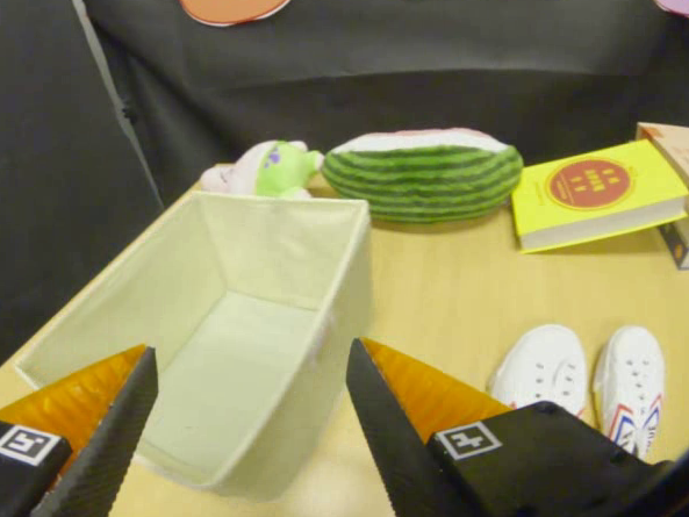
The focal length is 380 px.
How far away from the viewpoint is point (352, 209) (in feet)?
1.050

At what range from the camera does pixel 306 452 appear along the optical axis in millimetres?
282

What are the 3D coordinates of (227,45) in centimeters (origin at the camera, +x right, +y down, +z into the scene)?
(-22.3, -50.5, 63.0)

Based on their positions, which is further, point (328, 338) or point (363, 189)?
point (363, 189)

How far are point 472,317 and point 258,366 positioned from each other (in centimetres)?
24.7

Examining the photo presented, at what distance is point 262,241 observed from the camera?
0.380 metres

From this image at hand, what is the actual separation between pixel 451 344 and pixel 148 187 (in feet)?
3.037

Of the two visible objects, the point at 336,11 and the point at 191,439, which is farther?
the point at 336,11

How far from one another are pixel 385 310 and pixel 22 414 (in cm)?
38.9

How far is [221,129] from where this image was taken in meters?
0.791

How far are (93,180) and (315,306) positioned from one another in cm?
71.6

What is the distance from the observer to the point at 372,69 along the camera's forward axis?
0.635 metres

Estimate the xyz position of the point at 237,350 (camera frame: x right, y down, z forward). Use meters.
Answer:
(-0.112, 0.120, 0.393)

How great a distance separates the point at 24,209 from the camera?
59.1 centimetres

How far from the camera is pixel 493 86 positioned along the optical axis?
0.616 metres

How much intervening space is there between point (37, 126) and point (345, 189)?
677 mm

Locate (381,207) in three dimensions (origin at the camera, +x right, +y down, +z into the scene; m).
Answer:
(0.054, -0.082, 0.532)

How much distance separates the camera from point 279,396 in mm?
196

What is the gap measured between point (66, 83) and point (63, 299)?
62.9 centimetres

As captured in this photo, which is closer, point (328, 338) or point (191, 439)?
point (328, 338)

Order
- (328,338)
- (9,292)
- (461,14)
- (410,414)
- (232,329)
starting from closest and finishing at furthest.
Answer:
1. (410,414)
2. (328,338)
3. (232,329)
4. (461,14)
5. (9,292)

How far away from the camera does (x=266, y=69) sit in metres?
0.663

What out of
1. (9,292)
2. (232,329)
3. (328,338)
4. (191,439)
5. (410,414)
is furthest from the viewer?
(9,292)
